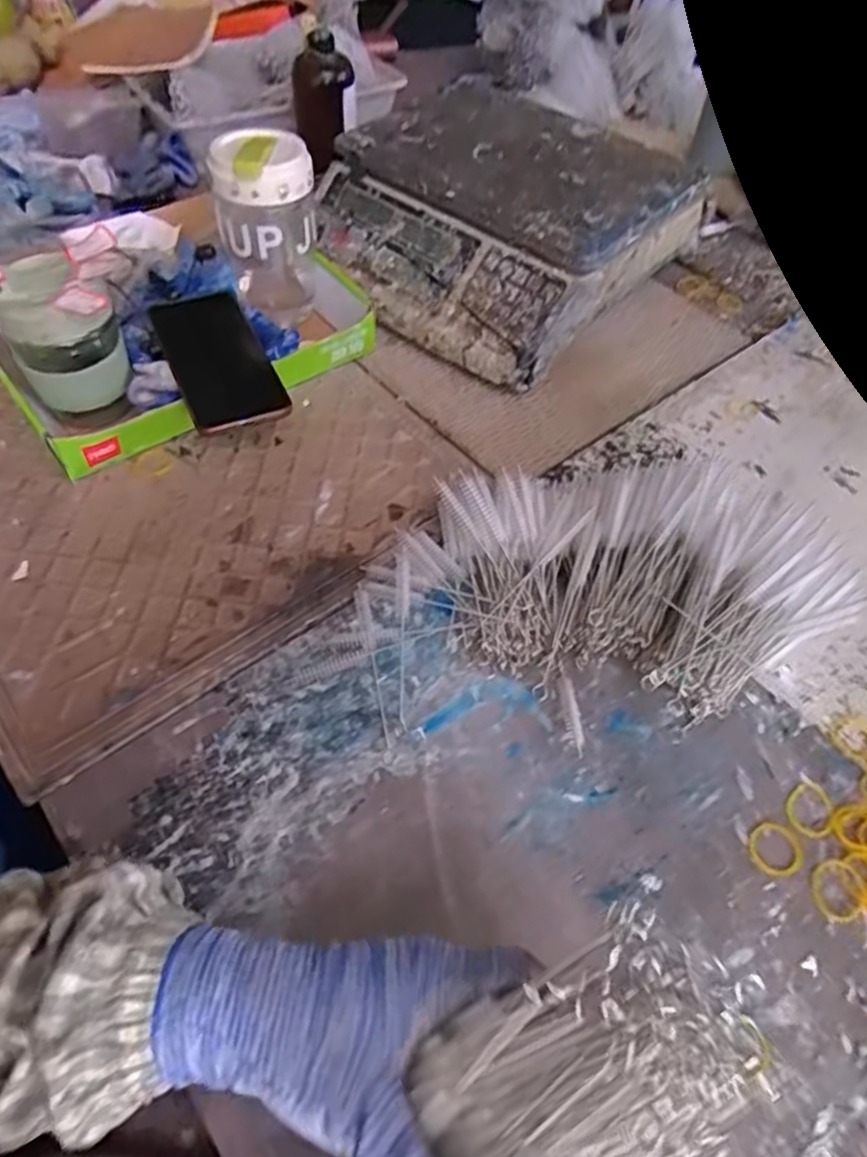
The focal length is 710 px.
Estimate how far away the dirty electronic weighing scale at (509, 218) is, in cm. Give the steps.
Endpoints: (338, 140), (661, 267)
Real size: about 34.5 cm
Size in the image = sqrt((661 - 338)^2 + (267 - 140)^2) = 347 px
Depth = focal length * real size / size in the image = 710 * 34.5 / 347 = 70.6 cm
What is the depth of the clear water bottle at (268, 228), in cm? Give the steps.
Endpoints: (269, 128), (274, 321)
Real size: about 17.2 cm
Size in the image = sqrt((274 - 269)^2 + (321 - 128)^2) = 193 px
Depth = focal length * real size / size in the image = 710 * 17.2 / 193 = 63.3 cm
